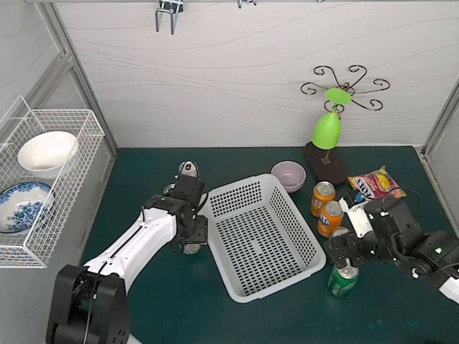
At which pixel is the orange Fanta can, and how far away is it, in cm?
(322, 191), 99.3 cm
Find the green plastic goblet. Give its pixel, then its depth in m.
(324, 135), 1.006 m
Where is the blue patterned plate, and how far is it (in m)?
(15, 208), 0.663 m
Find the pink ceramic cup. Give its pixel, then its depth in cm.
(292, 175), 113.0 cm
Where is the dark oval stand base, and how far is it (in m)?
(325, 165), 1.186 m
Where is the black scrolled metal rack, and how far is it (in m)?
(342, 94), 0.951 m
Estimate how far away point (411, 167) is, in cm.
120.8
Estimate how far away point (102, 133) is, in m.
0.820
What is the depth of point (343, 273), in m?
0.816
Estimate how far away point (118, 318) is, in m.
0.447
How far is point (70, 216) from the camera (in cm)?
67.5
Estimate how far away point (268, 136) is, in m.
1.253
